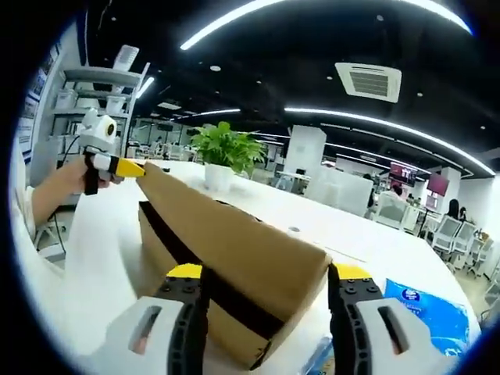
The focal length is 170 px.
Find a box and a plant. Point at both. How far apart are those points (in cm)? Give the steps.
Box: pixel (285, 271), depth ≈ 7.6 cm
Plant: pixel (224, 148), depth ≈ 70.6 cm
Gap in the image plane ≈ 29.4 cm
Depth gap = 70.6 - 7.6 = 63.0 cm
Straight-line distance = √(gap in the image plane² + depth gap²) = √(29.4² + 63.0²) = 69.5 cm
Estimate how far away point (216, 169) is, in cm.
74.5
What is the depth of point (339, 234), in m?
0.54
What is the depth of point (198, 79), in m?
3.04
